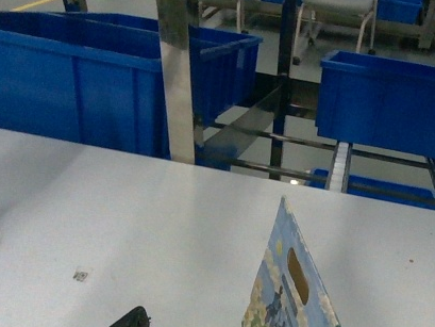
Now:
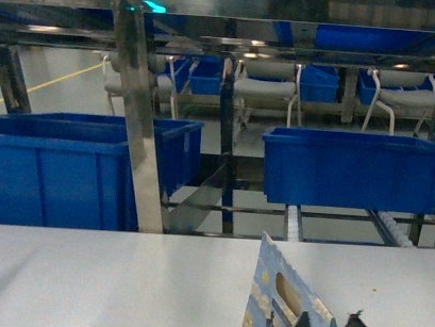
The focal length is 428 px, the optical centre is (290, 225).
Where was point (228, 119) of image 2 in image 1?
[288, 36]
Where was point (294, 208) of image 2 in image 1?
[345, 146]
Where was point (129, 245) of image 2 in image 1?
[157, 173]
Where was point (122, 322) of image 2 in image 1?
[137, 259]
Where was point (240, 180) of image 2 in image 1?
[295, 106]
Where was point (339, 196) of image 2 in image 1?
[397, 138]
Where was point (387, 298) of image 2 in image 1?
[423, 273]
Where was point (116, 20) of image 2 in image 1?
out of view
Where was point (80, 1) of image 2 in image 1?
out of view
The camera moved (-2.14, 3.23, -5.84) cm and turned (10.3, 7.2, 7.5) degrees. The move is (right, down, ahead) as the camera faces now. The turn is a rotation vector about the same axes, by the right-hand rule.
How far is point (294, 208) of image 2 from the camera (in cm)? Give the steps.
Match in image 1: (345, 146)
Lens distortion: small
Without the rotation = (345, 146) rotated by (-10.3, -7.2, -7.5) degrees = (285, 221)
Parallax in y = 221 - 208 = 13 px
Pixels from centre = 221 - 225 = -4 px
Depth = (focal length * move down - pixels from centre * move ahead) / parallax = (428 * 3.23 - (-4) * (-5.84)) / 13 = (1382.44 - 23.36) / 13 = 1359.08 / 13 = 104.5 cm
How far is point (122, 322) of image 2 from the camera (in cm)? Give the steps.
Match in image 1: (137, 259)
Lens distortion: small
Without the rotation = (137, 259) rotated by (-10.3, -7.2, -7.5) degrees = (78, 368)
Parallax in y = 368 - 322 = 46 px
Pixels from centre = 368 - 225 = 143 px
Depth = (focal length * move down - pixels from centre * move ahead) / parallax = (428 * 3.23 - 143 * (-5.84)) / 46 = (1382.44 - (-835.12)) / 46 = 2217.56 / 46 = 48.2 cm
